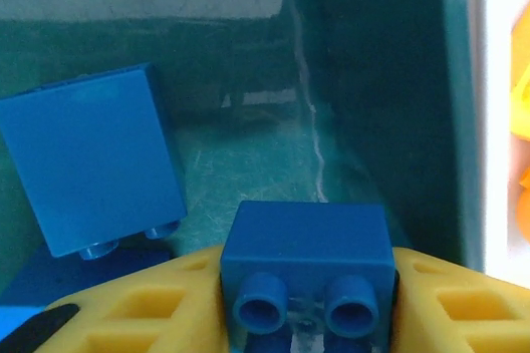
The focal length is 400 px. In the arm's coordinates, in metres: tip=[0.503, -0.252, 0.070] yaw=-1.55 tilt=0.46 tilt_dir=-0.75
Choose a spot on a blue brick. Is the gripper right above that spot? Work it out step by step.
Blue brick: pixel (306, 247)
Spot straight below the gripper: (310, 265)
Offset right in the image ≈ -0.008 m
Offset up in the image ≈ 0.014 m
Image right, in the arm's axes = (cos(yaw), sin(yaw)) = (cos(-1.55), sin(-1.55)) = (0.021, -1.000)
Image up, in the arm's axes = (-sin(yaw), cos(yaw)) = (1.000, 0.021)
Move = offset right × image right + offset up × image up = -0.008 × (0.021, -1.000) + 0.014 × (1.000, 0.021) = (0.014, 0.008) m
Target = tip + move = (0.503, -0.252) + (0.014, 0.008) = (0.517, -0.244) m
Distance to move = √(0.014² + 0.008²) = 0.016 m
Lined up (within 0.02 m)? 0.016 < 0.02, so yes
